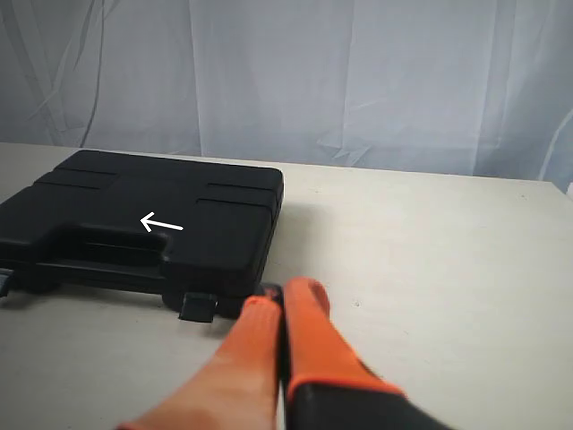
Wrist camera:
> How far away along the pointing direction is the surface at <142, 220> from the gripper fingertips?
26.8 centimetres.
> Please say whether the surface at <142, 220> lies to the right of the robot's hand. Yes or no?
No.
